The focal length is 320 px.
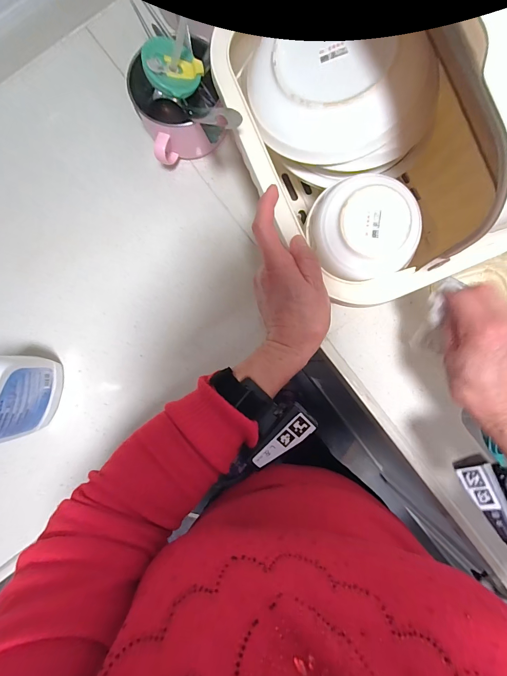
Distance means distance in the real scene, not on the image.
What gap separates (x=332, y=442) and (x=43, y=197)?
1108 millimetres

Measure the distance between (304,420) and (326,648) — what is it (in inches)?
6.21

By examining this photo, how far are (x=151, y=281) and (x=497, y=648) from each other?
463 mm

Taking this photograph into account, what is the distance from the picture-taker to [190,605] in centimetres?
16.5

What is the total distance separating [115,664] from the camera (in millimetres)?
144

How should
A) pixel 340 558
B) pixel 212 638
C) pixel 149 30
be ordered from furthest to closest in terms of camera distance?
pixel 149 30
pixel 340 558
pixel 212 638

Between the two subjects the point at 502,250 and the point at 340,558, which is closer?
the point at 340,558

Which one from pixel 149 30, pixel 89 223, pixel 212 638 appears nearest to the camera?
pixel 212 638

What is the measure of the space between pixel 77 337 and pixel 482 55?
1.621 feet

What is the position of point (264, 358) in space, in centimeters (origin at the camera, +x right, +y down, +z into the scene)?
(0.9, 1.8, 27.9)

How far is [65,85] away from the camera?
1.560ft

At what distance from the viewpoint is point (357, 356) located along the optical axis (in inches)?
17.38

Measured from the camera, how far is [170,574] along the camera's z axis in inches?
7.31

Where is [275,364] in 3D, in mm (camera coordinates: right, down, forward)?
(19, 23, 277)

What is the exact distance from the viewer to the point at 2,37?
44.8 centimetres

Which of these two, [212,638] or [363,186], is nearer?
[212,638]

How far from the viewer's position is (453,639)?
161mm

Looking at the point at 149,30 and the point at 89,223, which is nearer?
the point at 149,30

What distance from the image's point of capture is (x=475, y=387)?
0.942ft

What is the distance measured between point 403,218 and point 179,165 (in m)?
0.333

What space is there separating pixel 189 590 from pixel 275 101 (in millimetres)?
390

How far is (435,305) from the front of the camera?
0.329 metres

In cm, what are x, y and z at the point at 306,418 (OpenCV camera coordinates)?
(4.8, 7.2, 28.8)
